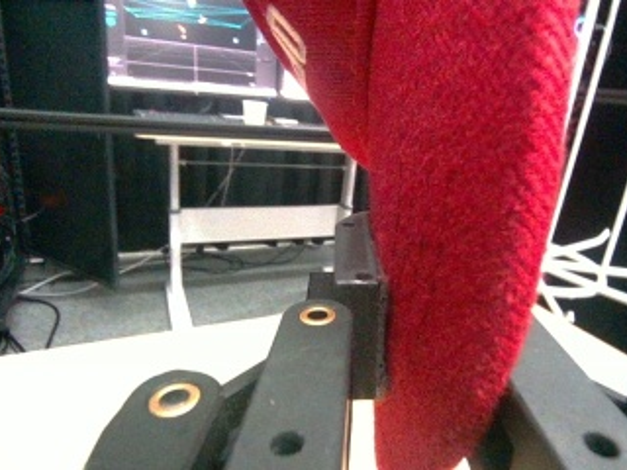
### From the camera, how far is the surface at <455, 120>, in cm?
About 5.6 cm

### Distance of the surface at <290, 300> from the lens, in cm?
About 181.5 cm

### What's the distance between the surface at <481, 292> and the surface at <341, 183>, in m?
About 2.010 m

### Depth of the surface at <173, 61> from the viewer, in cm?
About 149.1 cm

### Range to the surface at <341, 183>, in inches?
About 80.7 in

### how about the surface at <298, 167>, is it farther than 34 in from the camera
Yes

